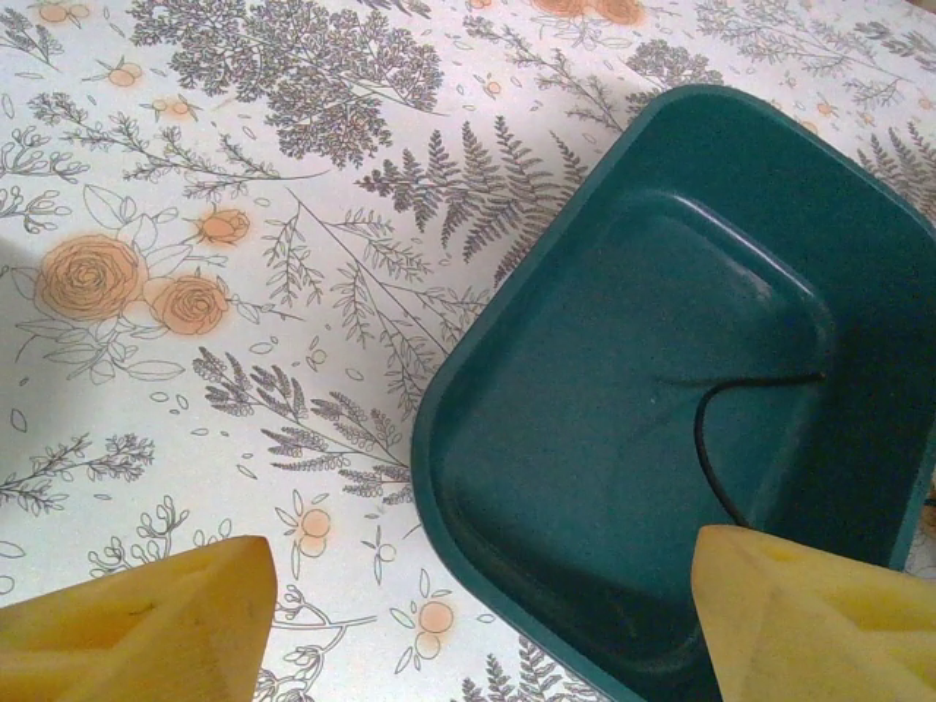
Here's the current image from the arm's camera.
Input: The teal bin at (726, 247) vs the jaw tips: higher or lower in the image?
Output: Higher
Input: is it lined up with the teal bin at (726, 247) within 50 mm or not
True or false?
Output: False
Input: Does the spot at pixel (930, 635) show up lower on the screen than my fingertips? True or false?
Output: True
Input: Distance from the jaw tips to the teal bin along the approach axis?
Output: Approx. 225 mm
